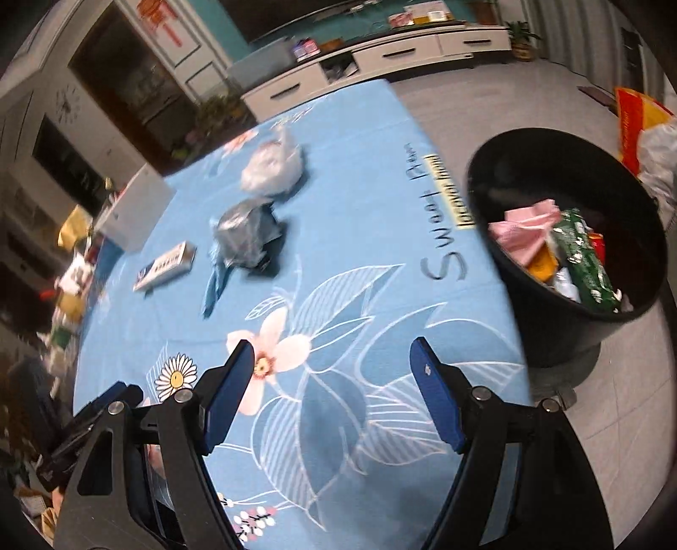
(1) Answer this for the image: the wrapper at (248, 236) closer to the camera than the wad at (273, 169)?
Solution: Yep
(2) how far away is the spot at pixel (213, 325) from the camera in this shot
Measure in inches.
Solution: Close to 9.4in.
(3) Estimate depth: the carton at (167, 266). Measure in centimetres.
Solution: About 30.5cm from the camera.
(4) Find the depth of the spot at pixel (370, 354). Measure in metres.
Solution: Depth: 0.164m.
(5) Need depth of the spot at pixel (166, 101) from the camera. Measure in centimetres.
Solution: Roughly 260.0cm.
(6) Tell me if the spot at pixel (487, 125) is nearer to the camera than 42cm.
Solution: Nope
